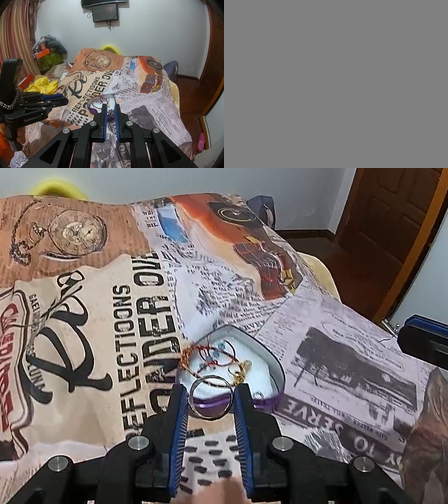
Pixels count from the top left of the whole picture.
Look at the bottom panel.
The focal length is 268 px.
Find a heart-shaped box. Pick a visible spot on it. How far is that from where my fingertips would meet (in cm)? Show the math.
Where the fingertips would meet: at (212, 395), depth ≈ 13.1 cm
Heart-shaped box: at (274, 368), depth ≈ 25.3 cm
Forward = object depth - fingertip depth = 25.3 - 13.1 = 12.2 cm
Right of the fingertips ≈ 6.0 cm
Down from the fingertips ≈ 0.7 cm
Total distance = √(forward² + right² + down²) = √(12.2² + 6.0² + 0.7²) = 13.6 cm
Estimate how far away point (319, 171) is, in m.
1.642
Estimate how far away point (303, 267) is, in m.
0.543
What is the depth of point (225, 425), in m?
0.236
